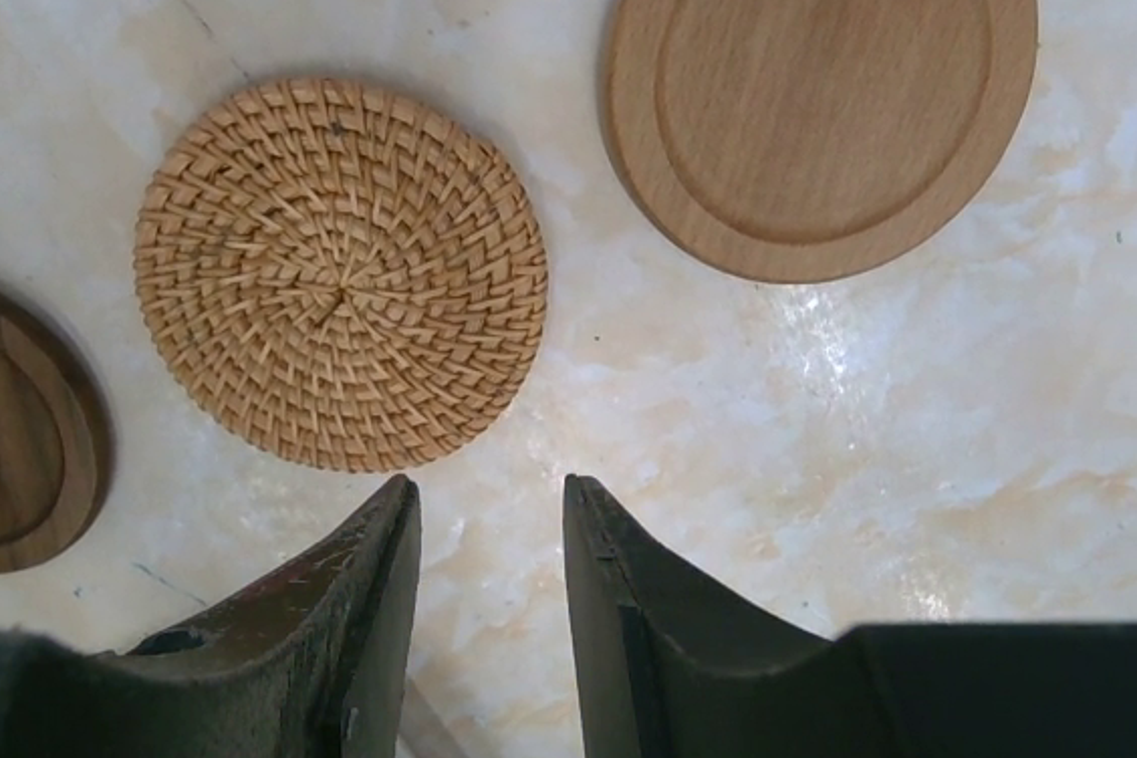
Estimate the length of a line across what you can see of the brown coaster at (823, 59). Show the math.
Real size ≈ 9.0 cm
Endpoints: (605, 89), (1029, 89)
Apparent size = 1029 - 605 = 424 px
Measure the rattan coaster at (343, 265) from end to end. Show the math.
Real size ≈ 9.9 cm
Endpoints: (145, 194), (532, 356)
Apparent size = sqrt((532 - 145)^2 + (356 - 194)^2) = 420 px
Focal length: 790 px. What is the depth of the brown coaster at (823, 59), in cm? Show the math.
Depth = focal length * real size / apparent size = 790 * 9.0 / 424 = 16.8 cm
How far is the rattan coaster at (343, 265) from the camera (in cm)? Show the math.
Depth = focal length * real size / apparent size = 790 * 9.9 / 420 = 18.6 cm
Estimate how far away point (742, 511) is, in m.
0.214
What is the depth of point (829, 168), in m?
0.174
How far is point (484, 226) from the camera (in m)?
0.182
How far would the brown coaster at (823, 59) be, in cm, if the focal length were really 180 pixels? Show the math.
Depth = focal length * real size / apparent size = 180 * 9.0 / 424 = 3.8 cm
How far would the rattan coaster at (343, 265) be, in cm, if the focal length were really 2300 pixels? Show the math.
Depth = focal length * real size / apparent size = 2300 * 9.9 / 420 = 54.2 cm
